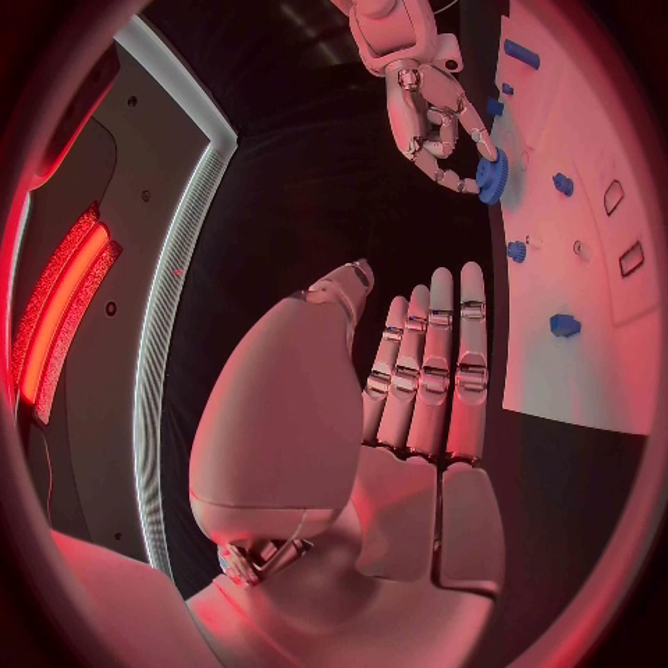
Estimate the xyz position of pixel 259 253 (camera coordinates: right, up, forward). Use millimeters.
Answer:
(-388, 318, 866)

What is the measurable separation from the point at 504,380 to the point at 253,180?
1441 millimetres

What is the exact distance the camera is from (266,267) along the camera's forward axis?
83.1cm

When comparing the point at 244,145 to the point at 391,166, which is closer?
the point at 391,166

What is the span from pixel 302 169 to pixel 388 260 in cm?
67.8

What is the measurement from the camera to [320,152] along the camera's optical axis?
85.2 cm

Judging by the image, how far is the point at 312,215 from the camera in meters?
0.784

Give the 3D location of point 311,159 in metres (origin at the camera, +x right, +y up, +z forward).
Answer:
(-0.145, 0.768, 0.866)

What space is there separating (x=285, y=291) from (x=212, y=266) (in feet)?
2.188

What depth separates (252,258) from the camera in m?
0.880

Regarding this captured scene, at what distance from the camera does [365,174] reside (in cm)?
72.5

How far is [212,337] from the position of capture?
90.4 cm

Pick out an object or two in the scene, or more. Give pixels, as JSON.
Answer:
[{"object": "gear", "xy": [490, 173]}]

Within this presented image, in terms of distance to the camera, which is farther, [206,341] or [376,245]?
[206,341]

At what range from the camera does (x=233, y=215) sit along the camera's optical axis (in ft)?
3.412

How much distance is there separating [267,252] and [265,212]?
23.9 centimetres

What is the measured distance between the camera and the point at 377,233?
25.98 inches

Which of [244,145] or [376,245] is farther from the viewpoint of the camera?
[244,145]
